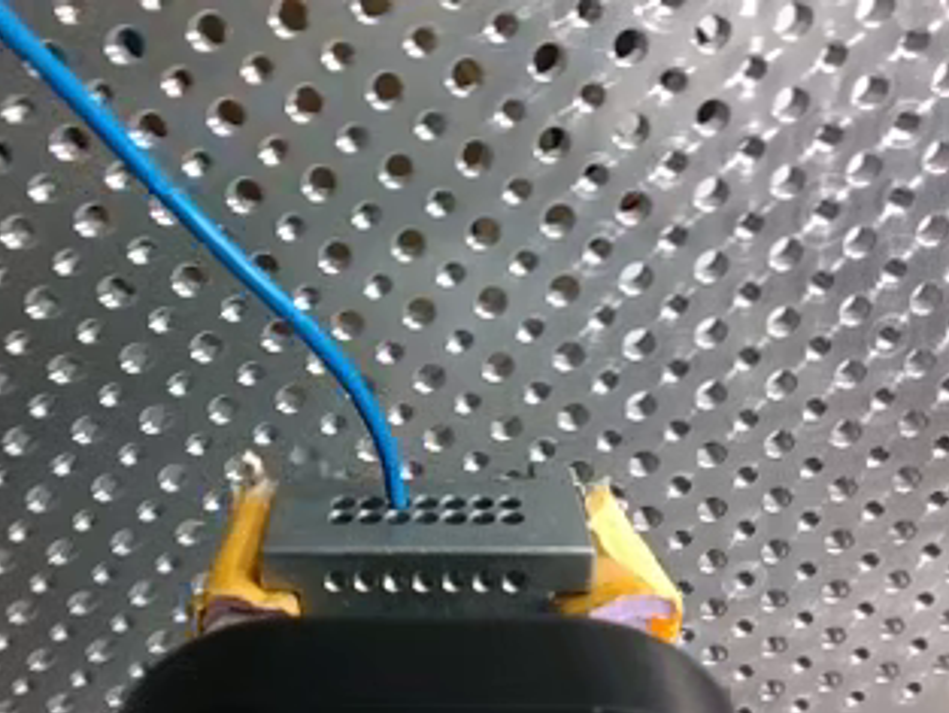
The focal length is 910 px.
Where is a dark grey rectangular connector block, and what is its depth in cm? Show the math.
Location: (486, 550)
Endpoints: (265, 547), (592, 547)
Size in the image = 592 - 265 = 327 px
Real size ≈ 4.1 cm
Depth = focal length · real size / size in the image = 910 · 4.1 / 327 = 11.4 cm
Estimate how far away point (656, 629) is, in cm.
11.8
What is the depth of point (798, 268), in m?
0.252
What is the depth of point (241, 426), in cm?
26.8
